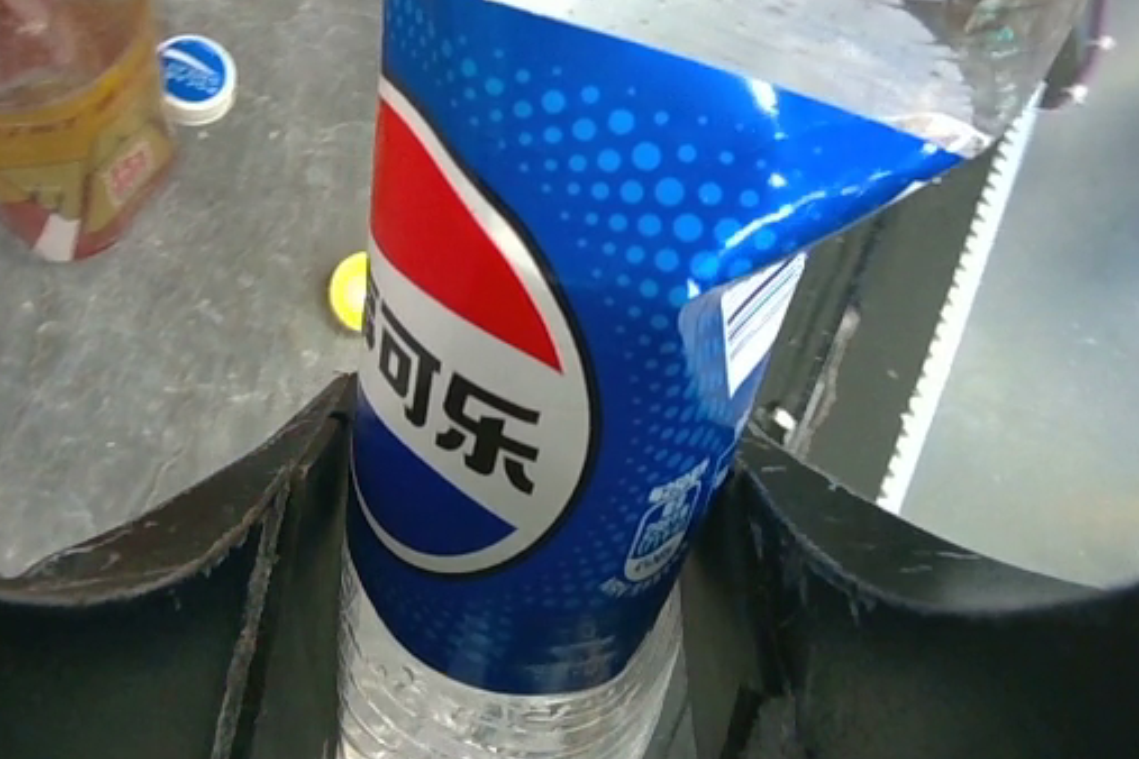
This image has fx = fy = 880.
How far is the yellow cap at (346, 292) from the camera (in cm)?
33.2
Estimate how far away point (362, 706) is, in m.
0.120
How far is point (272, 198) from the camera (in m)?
0.335
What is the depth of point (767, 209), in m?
0.073
